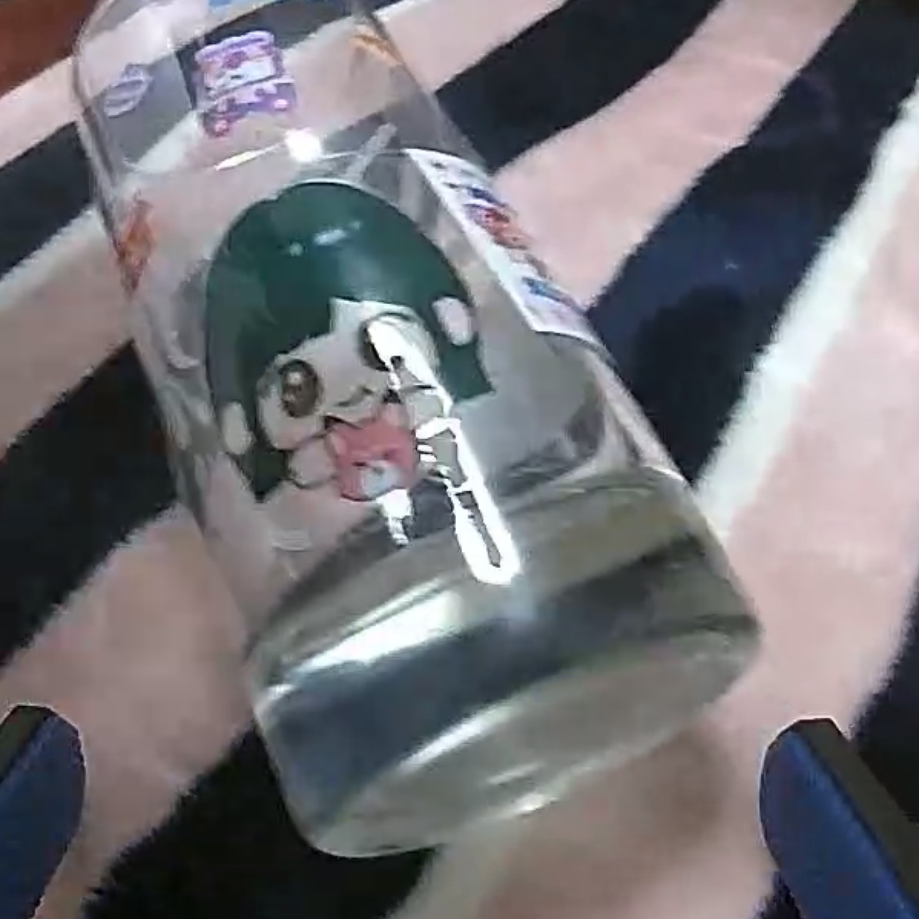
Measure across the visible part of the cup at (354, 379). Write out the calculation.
True size ~ 4.9 cm
Edges: (178, 471), (550, 279)
Size in the image = sqrt((550 - 178)**2 + (471 - 279)**2) = 419 px
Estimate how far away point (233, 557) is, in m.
0.101
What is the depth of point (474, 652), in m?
0.086
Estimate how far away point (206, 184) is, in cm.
11.4
